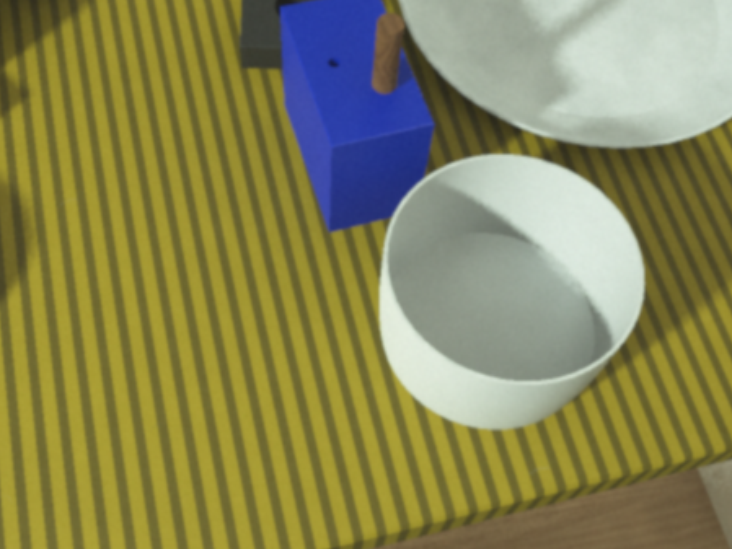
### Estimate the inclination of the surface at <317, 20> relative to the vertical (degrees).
About 90°.

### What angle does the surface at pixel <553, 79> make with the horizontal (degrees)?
About 0°.

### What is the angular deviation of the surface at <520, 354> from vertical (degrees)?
About 90°.

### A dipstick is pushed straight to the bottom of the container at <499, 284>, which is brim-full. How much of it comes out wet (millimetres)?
About 64 mm.

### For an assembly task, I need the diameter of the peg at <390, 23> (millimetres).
About 12 mm.

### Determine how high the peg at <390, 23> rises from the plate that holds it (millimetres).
About 40 mm.

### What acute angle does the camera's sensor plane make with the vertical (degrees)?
About 61°.

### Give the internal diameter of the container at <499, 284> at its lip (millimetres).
About 114 mm.

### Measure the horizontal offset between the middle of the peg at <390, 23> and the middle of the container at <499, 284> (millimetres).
About 107 mm.

